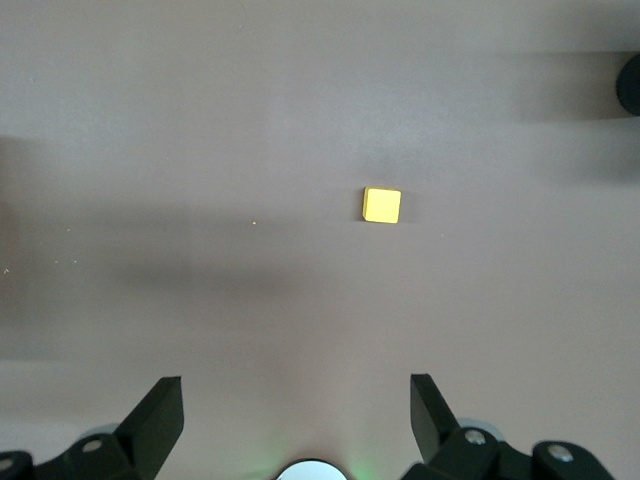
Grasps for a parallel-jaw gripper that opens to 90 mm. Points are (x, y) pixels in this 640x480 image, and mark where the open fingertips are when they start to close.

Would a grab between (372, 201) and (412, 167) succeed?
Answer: No

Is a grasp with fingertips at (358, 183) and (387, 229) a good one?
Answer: Yes

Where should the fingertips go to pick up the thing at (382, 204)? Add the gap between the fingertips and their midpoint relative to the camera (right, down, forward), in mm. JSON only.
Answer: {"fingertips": [[357, 202], [402, 205]], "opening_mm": 72, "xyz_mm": [92, -60, 621]}

